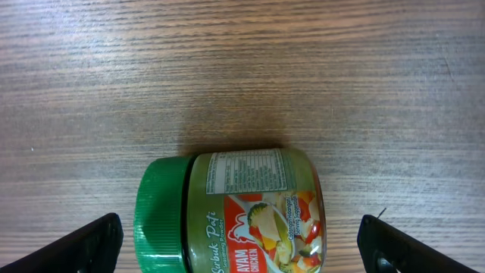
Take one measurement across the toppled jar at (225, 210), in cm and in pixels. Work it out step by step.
Actual size ≈ 8.1 cm
Edges: (136, 210), (323, 210)
Size in pixels = 323 - 136 = 187 px
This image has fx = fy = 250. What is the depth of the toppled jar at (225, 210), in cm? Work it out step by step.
Distance from the camera = focal length · actual size / size in pixels = 250 · 8.1 / 187 = 10.8 cm
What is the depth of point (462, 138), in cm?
14.8
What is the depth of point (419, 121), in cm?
14.6
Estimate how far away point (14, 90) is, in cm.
15.2
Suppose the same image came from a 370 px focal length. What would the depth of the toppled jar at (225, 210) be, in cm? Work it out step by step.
Distance from the camera = focal length · actual size / size in pixels = 370 · 8.1 / 187 = 16.0 cm
